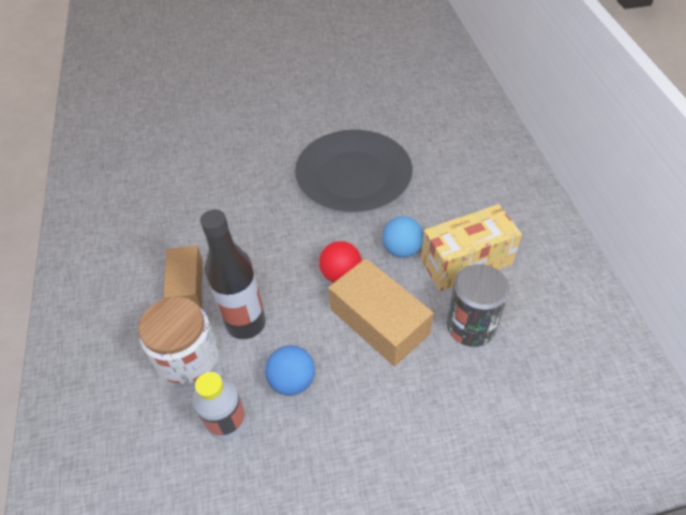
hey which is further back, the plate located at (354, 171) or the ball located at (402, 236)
The plate

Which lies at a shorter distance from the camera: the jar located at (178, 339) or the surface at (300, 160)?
The jar located at (178, 339)

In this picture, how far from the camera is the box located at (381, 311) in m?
0.814 metres

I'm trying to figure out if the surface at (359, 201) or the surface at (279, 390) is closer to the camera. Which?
The surface at (279, 390)

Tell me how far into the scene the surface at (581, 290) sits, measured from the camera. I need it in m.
0.895 metres

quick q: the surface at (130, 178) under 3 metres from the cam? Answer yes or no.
Yes

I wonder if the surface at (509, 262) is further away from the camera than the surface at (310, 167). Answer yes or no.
No

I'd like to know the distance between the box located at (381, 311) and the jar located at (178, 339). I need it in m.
0.268 metres

